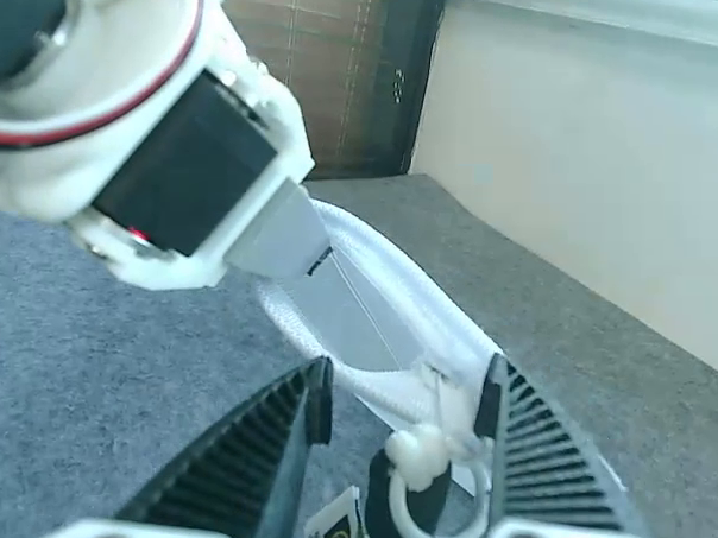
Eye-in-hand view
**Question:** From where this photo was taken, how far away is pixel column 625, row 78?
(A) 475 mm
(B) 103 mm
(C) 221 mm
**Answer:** (A)

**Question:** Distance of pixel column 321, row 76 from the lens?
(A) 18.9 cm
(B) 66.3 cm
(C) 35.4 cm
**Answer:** (B)

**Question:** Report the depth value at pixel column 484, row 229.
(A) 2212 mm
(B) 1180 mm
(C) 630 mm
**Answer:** (C)

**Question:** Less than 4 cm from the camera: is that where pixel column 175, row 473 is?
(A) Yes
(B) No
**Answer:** (B)

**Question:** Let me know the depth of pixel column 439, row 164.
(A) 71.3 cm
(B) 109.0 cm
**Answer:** (A)

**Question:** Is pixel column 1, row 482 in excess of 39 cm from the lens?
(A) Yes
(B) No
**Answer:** (B)

